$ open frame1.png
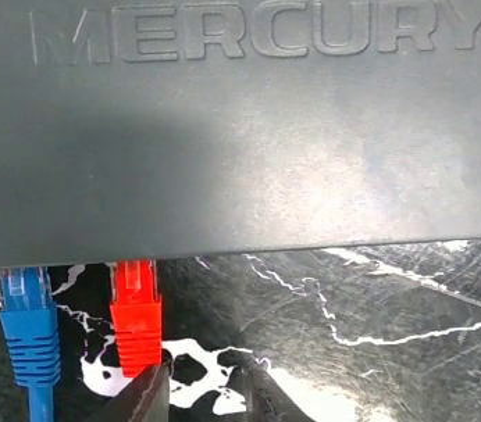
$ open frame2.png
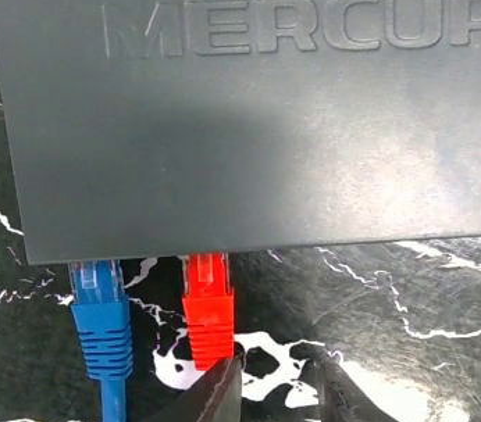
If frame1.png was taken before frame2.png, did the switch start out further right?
no
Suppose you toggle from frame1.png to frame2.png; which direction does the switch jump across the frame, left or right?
right
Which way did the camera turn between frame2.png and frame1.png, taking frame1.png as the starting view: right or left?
left
